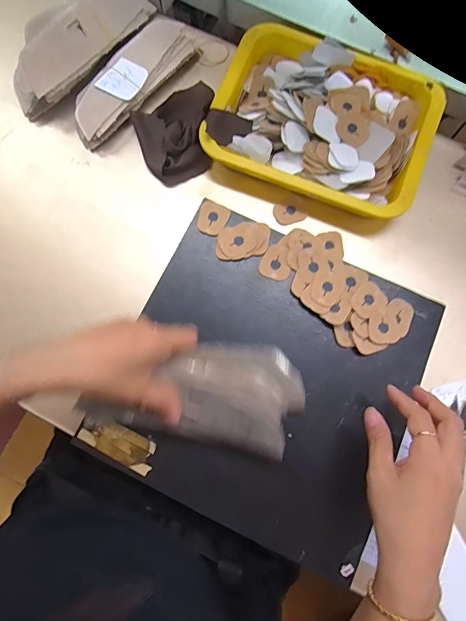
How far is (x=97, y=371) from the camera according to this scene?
29.9 cm

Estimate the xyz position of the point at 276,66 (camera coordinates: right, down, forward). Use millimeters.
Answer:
(57, -314, 489)

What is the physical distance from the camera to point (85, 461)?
410 millimetres

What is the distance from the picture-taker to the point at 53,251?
1.497 feet

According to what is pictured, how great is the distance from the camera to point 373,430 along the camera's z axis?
0.34m

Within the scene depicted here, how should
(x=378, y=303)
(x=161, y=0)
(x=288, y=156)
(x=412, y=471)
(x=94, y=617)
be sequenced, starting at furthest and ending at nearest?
1. (x=161, y=0)
2. (x=288, y=156)
3. (x=378, y=303)
4. (x=412, y=471)
5. (x=94, y=617)

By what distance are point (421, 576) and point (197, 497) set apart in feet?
0.68

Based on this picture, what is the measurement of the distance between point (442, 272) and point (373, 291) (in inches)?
4.02

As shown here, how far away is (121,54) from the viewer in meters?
0.48

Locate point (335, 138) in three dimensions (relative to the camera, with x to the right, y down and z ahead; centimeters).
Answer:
(12.1, -20.2, 44.6)

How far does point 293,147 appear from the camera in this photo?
434 mm

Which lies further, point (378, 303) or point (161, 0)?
point (161, 0)

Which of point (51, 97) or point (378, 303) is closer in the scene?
point (378, 303)

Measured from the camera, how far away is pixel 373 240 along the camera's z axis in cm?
45.6

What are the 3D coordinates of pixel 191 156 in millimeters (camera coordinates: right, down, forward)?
(-51, -188, 464)

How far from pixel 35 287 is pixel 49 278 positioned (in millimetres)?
19

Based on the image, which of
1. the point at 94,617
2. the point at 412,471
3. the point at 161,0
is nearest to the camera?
the point at 94,617

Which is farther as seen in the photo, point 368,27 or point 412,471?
point 368,27

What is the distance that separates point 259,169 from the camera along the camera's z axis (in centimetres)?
43.8

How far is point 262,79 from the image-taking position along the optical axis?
470 millimetres

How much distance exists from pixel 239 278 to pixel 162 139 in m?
0.20

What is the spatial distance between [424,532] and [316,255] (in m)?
0.27

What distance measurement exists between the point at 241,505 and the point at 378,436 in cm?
15.7
